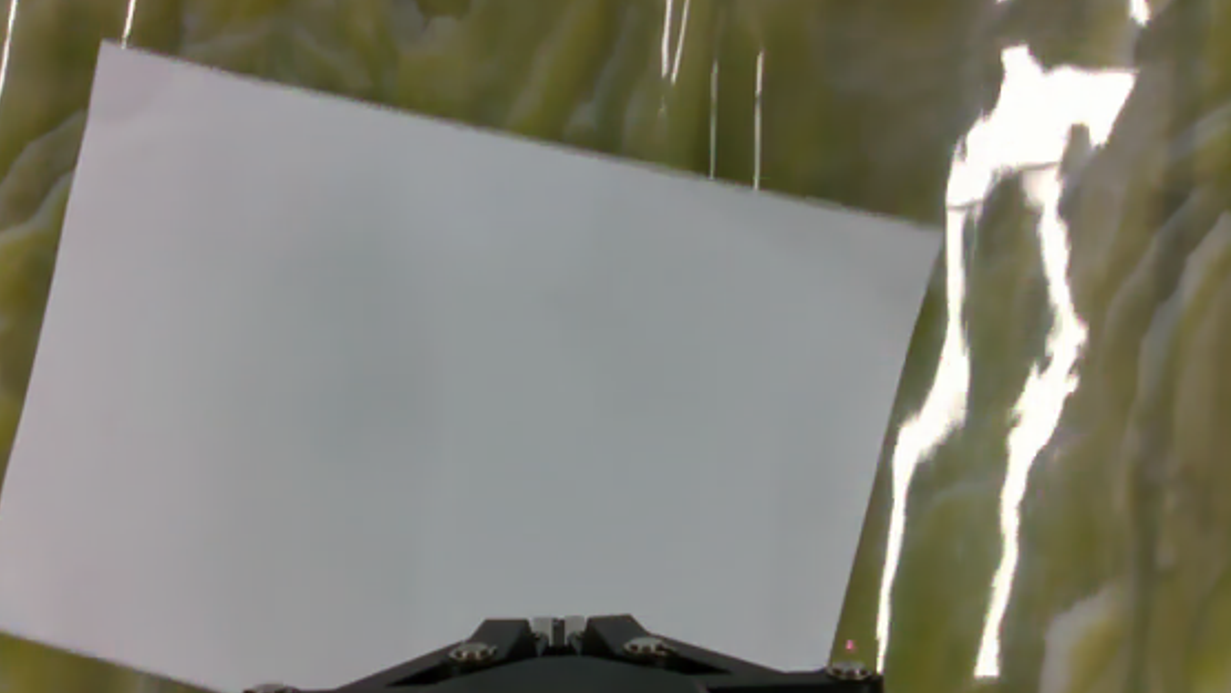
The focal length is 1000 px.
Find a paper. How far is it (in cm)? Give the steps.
Position in the image: (466, 373)
Opposite edges: (41, 341), (860, 524)
Size in pixels = sqrt((860 - 41)**2 + (524 - 341)**2) = 839 px
Physical size ~ 30.0 cm
Depth = focal length * physical size / size in pixels = 1000 * 30.0 / 839 = 35.8 cm
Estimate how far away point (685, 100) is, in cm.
35.0
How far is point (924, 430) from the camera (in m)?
0.34
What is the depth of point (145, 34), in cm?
36.7
